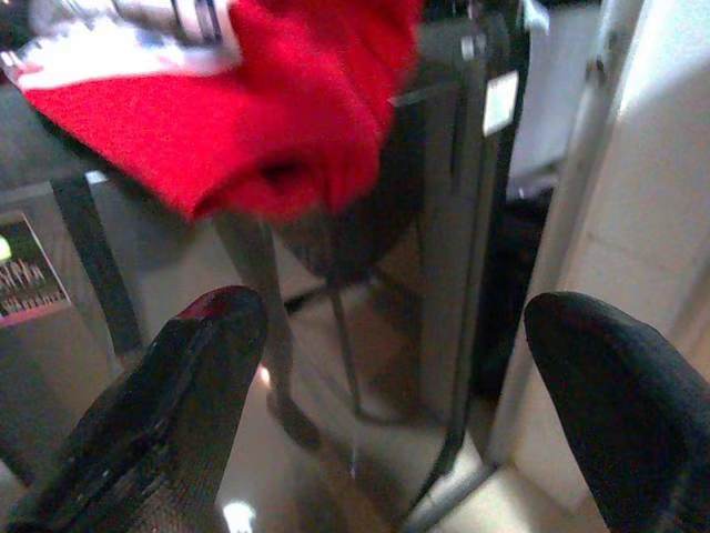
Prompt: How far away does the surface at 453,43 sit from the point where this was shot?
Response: 0.40 m.

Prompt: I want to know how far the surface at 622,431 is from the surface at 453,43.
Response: 0.40 m.

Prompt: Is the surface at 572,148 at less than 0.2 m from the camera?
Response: No.

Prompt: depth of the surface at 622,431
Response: 0.07 m.

